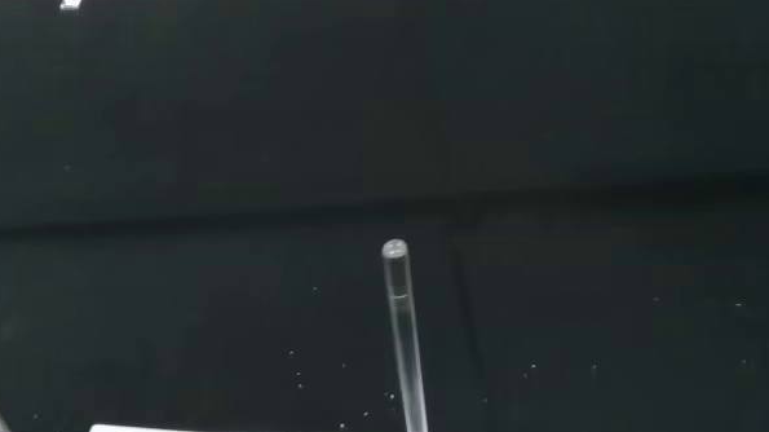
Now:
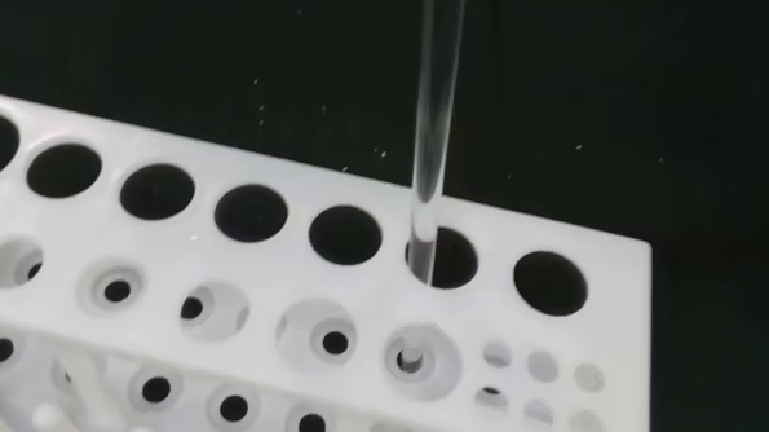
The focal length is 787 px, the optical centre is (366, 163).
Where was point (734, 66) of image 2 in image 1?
[635, 278]
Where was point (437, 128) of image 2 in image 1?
[417, 428]
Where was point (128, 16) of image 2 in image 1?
[189, 317]
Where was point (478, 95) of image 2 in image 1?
[452, 334]
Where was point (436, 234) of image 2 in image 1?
out of view
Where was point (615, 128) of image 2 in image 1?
[555, 344]
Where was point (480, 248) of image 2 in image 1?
out of view
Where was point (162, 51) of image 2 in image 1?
[218, 341]
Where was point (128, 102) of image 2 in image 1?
[201, 388]
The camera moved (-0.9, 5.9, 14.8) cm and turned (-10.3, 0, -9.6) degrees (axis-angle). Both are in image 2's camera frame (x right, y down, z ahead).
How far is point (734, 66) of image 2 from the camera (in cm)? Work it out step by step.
Same point in image 1: (635, 278)
Lens distortion: small
With the camera's turn undone = (635, 278) rotated by (10.3, 0, 9.6) degrees = (620, 179)
Parallax in x = 620 - 734 = -114 px
Pixels from centre = 620 - 366 = 254 px
Depth = (focal length · move right - pixels from centre · move ahead) / parallax = (787 · (-0.9) - 254 · 14.8) / (-114) = (-708.3 - 3759.2) / (-114) = -4467.5 / (-114) = 39.2 cm
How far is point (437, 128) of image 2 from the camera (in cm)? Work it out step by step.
Same point in image 1: (417, 428)
Lens distortion: small
With the camera's turn undone = (417, 428) rotated by (10.3, 0, 9.6) degrees = (383, 283)
Parallax in y = 283 - 128 = 155 px
Pixels from centre = 283 - 163 = 120 px
Depth = (focal length · move down - pixels from centre · move ahead) / parallax = (787 · 5.9 - 120 · 14.8) / 155 = (4643.3 - 1776) / 155 = 2867.3 / 155 = 18.5 cm
